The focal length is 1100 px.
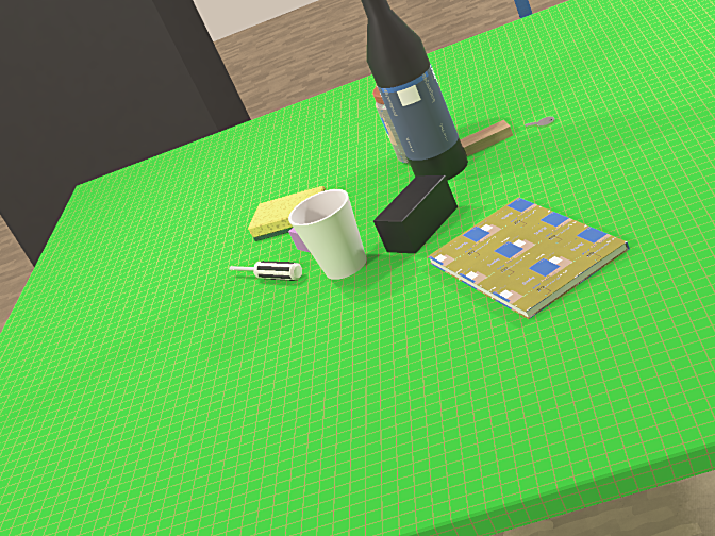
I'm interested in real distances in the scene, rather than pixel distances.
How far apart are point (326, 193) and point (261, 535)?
49.7 centimetres

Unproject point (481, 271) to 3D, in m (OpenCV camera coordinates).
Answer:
(0.140, 0.004, 1.240)

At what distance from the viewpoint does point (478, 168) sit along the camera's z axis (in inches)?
58.30

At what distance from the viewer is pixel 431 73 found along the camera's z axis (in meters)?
1.436

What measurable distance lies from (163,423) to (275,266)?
0.887ft

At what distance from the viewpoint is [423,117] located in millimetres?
1441

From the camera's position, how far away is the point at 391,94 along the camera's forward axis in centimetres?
143.1

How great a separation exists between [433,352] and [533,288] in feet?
0.416

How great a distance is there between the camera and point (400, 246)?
4.465ft

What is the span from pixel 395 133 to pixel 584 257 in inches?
17.64

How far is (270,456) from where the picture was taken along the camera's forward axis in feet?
3.686

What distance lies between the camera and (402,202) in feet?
4.496

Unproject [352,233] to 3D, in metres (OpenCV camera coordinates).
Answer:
(-0.006, -0.042, 1.353)

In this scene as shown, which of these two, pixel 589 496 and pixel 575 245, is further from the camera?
pixel 575 245

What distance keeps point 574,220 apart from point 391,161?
0.421 meters

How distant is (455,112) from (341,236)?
1.368 ft

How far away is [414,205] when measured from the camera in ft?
4.432

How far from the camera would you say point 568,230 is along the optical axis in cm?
124.1

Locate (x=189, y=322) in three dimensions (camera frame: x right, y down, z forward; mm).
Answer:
(-217, 71, 1435)
